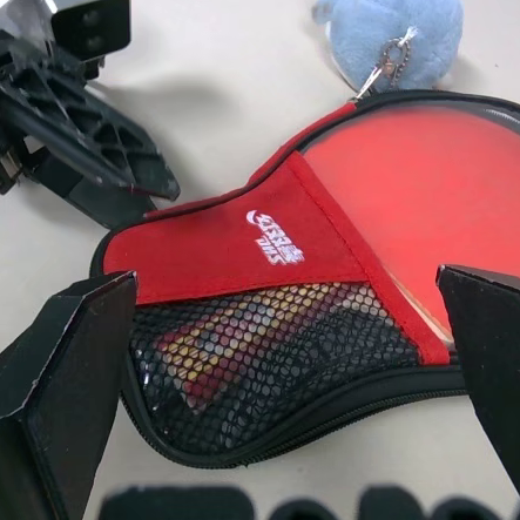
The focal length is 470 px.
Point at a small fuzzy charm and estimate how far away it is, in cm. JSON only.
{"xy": [392, 18], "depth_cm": 25.8}
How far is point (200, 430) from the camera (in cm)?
14.8
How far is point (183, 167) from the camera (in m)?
0.25
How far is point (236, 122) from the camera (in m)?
0.27
